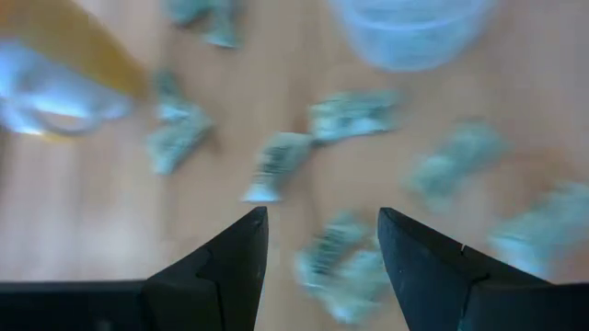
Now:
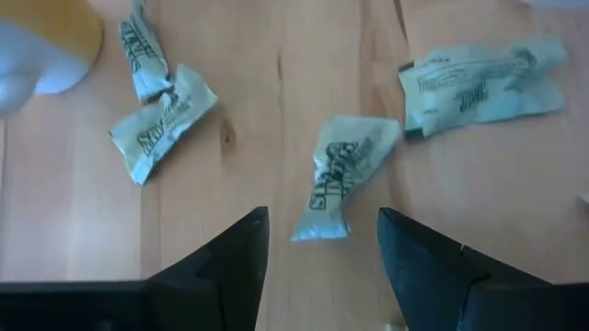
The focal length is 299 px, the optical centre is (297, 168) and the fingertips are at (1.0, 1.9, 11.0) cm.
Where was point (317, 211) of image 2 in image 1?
[259, 185]
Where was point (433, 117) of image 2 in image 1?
[327, 132]
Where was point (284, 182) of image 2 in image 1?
[247, 172]
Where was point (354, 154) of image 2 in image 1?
[285, 154]
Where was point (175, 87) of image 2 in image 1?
[190, 116]
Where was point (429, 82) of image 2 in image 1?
[327, 113]
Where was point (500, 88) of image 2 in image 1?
[364, 117]
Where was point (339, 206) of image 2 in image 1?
[272, 182]
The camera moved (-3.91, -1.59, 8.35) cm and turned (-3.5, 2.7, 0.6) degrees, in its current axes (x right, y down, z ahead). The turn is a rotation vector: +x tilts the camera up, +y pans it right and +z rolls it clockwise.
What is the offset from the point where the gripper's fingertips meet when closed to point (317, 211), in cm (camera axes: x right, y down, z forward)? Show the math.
In image 1: (259, 185)
Lens distortion: small
With the camera's turn undone = (259, 185) rotated by (3.5, -2.7, -0.6) degrees = (245, 167)
Parallax in x = 245 - 317 = -72 px
Pixels from centre = 245 - 297 = -52 px
Depth = (focal length * move right - pixels from centre * move ahead) / parallax = (299 * (-3.91) - (-52) * 8.35) / (-72) = (-1169.09 - (-434.2)) / (-72) = -734.89 / (-72) = 10.2 cm
Right of the camera = (x - centre x) * depth / focal length = (317 - 297) * 10.2 / 299 = 0.7 cm
Down from the camera = (y - centre y) * depth / focal length = (211 - 168) * 10.2 / 299 = 1.5 cm
Offset = (right, down, depth) - fingertips = (0.7, 1.5, 10.2) - (1.0, 1.9, 11.0) = (-0.3, -0.4, -0.8) cm
Between the fingers? yes
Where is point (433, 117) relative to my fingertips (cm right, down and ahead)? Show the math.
In image 1: (327, 132)
Lens distortion: small
With the camera's turn undone = (327, 132) rotated by (3.5, -2.7, -0.6) degrees = (313, 113)
Parallax in x = 313 - 433 = -120 px
Pixels from centre = 313 - 297 = 16 px
Depth = (focal length * move right - pixels from centre * move ahead) / parallax = (299 * (-3.91) - 16 * 8.35) / (-120) = (-1169.09 - 133.6) / (-120) = -1302.69 / (-120) = 10.9 cm
Right of the camera = (x - centre x) * depth / focal length = (433 - 297) * 10.9 / 299 = 5.0 cm
Down from the camera = (y - centre y) * depth / focal length = (117 - 168) * 10.9 / 299 = -1.9 cm
Offset = (right, down, depth) - fingertips = (5.0, -1.9, 10.9) - (1.0, 1.9, 11.0) = (4.0, -3.8, -0.1) cm
Between the fingers? no
